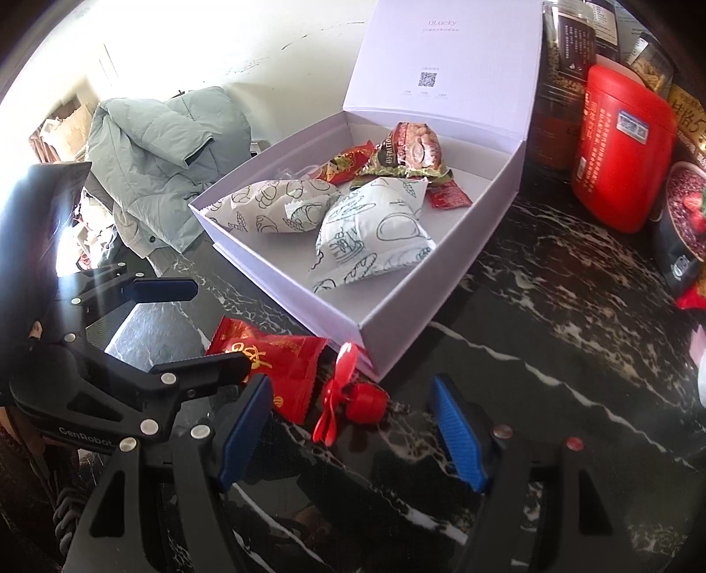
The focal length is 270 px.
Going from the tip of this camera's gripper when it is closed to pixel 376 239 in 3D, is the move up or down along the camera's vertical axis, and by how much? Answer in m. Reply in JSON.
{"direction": "up", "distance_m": 0.072}

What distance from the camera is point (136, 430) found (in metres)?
0.065

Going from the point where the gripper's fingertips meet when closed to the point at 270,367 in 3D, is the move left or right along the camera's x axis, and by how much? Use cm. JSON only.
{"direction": "left", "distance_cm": 4.6}

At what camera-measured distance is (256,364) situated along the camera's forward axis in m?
0.144

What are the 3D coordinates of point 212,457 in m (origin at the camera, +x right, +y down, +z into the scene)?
(-0.041, 0.045, 0.064)

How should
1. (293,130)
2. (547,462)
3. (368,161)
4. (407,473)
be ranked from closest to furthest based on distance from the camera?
1. (547,462)
2. (407,473)
3. (368,161)
4. (293,130)

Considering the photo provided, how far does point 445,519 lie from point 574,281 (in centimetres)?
18.1

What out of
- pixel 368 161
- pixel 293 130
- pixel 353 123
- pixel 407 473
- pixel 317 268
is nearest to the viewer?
pixel 407 473

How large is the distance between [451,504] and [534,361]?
93mm

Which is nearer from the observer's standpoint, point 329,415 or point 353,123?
point 329,415

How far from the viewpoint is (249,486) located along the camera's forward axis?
0.125m

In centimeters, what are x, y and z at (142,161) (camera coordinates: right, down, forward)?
(-56.7, -39.3, 49.6)

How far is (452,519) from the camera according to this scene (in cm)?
9.7

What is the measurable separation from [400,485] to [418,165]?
0.226 meters

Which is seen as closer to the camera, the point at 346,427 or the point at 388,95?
the point at 346,427

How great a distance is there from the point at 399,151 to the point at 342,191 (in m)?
0.072

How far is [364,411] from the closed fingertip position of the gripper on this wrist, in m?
0.017

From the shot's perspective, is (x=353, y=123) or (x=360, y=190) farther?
(x=353, y=123)

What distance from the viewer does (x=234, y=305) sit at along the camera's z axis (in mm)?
207

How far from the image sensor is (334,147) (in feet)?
0.982

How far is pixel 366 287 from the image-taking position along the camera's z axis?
0.185 m

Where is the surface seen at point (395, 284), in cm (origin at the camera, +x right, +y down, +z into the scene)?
(3.0, -1.4, 18.1)

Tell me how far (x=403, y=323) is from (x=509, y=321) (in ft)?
0.247

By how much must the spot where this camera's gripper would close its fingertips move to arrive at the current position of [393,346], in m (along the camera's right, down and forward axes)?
(0.021, -0.015, 0.010)

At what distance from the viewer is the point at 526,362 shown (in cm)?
13.3

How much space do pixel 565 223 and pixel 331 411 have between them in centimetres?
24.8

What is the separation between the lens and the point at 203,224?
0.221 m
